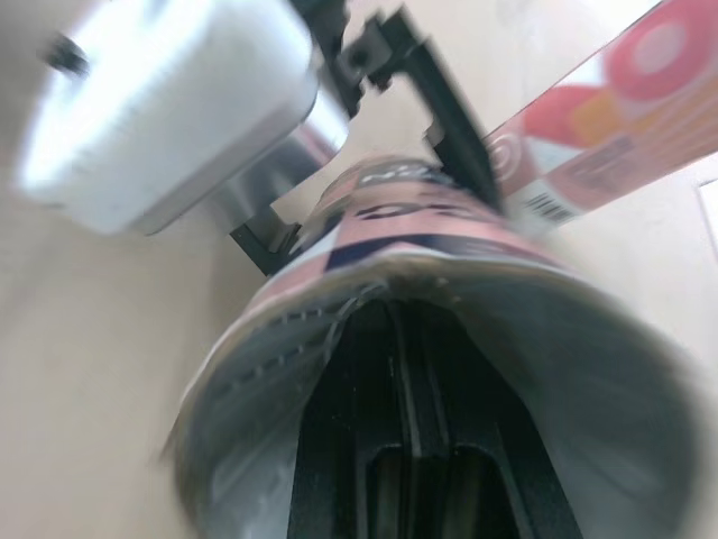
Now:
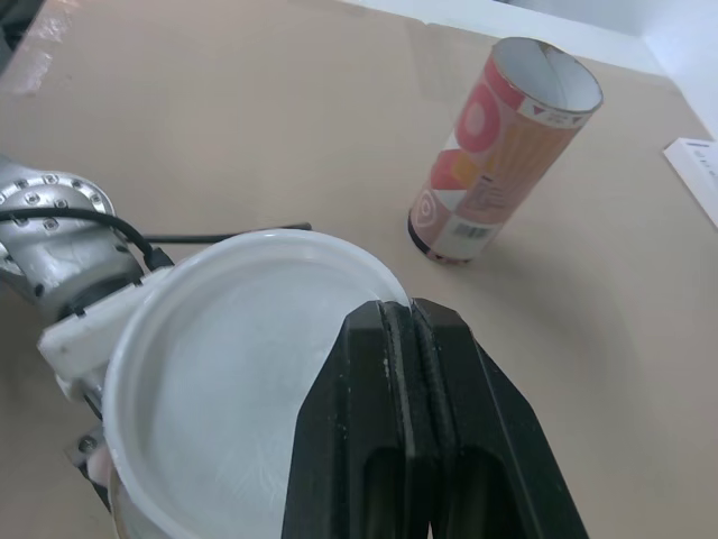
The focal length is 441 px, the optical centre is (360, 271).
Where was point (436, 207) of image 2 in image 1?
[521, 160]
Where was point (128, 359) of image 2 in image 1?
moved
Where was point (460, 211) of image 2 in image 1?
[553, 177]
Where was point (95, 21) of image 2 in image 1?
out of view
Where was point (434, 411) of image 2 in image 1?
on the gripper
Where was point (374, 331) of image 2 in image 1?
on the gripper
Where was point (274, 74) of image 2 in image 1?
out of view
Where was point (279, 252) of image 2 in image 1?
moved
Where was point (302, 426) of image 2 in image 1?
on the gripper
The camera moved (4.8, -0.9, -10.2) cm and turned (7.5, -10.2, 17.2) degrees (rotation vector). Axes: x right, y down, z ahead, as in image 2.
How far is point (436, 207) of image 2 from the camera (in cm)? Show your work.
Same point in image 1: (521, 160)
Lens distortion: small
Without the rotation = (521, 160) rotated by (-7.5, 10.2, -17.2) degrees = (574, 157)
Shift in x = 574 - 436 = 138 px
Pixels from centre = 574 - 360 = 214 px
Depth = (focal length * move right - pixels from centre * move ahead) / shift = (441 * 4.8 - 214 * (-10.2)) / 138 = (2116.8 - (-2182.8)) / 138 = 4299.6 / 138 = 31.2 cm
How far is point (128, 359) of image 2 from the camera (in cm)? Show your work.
Same point in image 1: it moved, so can't triangulate
Depth ≈ 9.6 cm
